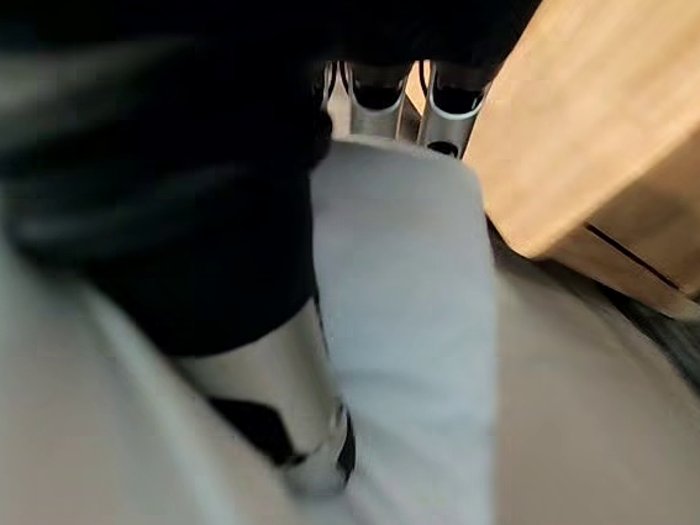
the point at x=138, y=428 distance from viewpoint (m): 0.061
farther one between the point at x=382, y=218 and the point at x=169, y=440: point at x=382, y=218
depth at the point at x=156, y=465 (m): 0.062
